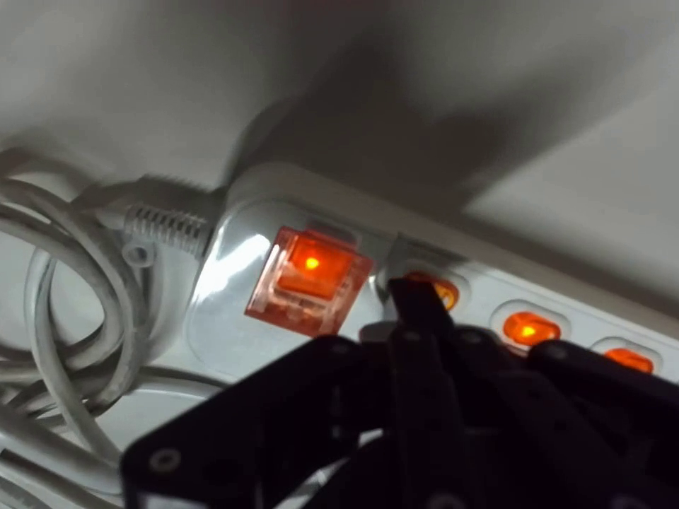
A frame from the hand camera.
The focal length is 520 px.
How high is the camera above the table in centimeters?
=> The camera is at 19.2 centimetres.
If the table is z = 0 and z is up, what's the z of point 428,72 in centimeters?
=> Its height is 0.0 centimetres.
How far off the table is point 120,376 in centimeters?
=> Its height is 1.9 centimetres.
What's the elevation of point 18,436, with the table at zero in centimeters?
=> Its height is 8.3 centimetres.
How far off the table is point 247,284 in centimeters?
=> It's 3.6 centimetres up.
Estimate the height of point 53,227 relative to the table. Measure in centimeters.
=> It's 1.7 centimetres up.
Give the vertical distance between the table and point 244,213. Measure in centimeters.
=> Its height is 3.6 centimetres.
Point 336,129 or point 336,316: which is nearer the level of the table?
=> Point 336,129 is lower.
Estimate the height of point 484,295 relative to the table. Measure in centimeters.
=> Its height is 3.5 centimetres.
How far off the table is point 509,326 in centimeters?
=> It's 3.5 centimetres up.
